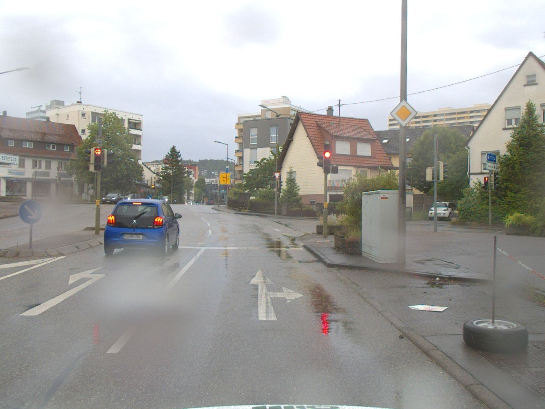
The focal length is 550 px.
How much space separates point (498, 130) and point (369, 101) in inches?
1186

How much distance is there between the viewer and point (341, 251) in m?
14.6

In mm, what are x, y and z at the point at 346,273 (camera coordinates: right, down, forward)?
(1489, 1325, 11043)

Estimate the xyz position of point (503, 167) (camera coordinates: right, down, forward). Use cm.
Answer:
(1503, -228, 3587)

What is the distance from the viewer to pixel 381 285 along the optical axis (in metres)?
9.59

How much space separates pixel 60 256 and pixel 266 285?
20.8 feet

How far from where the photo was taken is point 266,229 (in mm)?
26492

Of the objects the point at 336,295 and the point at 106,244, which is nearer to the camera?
the point at 336,295

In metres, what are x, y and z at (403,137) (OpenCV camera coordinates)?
(17.28, -8.37, 72.59)

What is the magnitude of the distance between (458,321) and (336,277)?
4.25 m

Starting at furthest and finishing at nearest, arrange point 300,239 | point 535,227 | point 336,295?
point 535,227 > point 300,239 > point 336,295

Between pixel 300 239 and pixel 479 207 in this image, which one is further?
pixel 479 207

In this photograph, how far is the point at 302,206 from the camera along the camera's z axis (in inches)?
1796

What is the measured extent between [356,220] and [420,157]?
43.4 metres

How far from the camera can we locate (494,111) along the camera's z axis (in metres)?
38.7

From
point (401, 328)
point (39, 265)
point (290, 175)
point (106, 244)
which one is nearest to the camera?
point (401, 328)

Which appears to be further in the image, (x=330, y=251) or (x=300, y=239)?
(x=300, y=239)

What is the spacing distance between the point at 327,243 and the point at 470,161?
86.5 ft

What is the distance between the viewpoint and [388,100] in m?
11.7

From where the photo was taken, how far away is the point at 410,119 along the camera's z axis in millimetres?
11627

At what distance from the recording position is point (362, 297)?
862cm

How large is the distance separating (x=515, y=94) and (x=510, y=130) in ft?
7.63

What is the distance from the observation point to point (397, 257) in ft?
39.3
